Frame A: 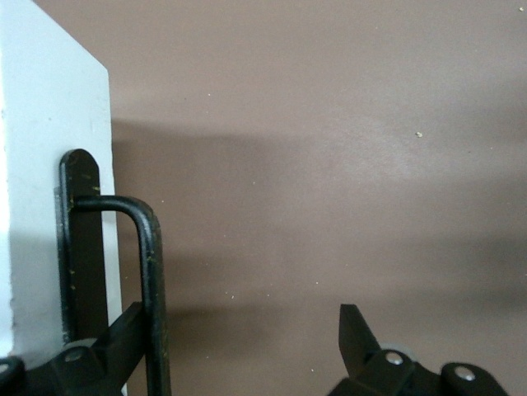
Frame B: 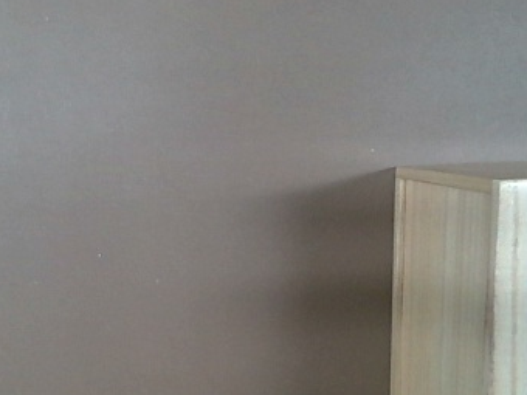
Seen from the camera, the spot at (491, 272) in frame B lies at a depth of 44.3 cm.
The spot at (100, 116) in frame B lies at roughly 60.1 cm from the camera.
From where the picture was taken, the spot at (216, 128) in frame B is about 61.7 cm away.
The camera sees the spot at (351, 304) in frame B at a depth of 65.0 cm.
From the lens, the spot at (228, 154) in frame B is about 62.1 cm away.
